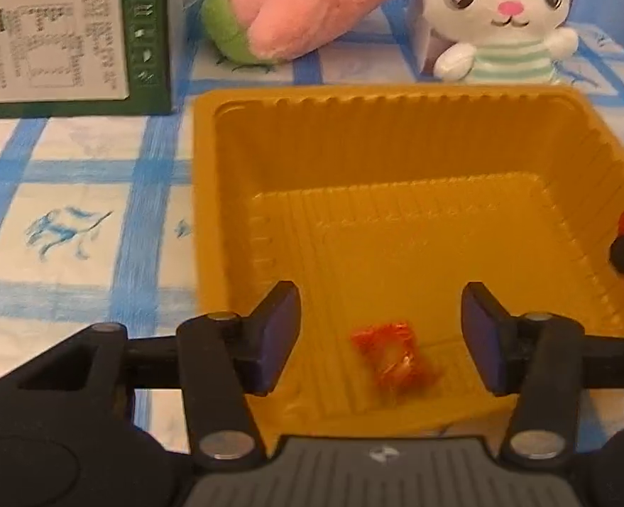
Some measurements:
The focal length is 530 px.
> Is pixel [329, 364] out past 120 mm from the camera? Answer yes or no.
yes
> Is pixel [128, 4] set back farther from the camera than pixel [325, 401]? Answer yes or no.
yes
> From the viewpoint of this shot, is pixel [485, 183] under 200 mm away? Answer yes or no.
no
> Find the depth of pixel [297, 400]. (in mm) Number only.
249
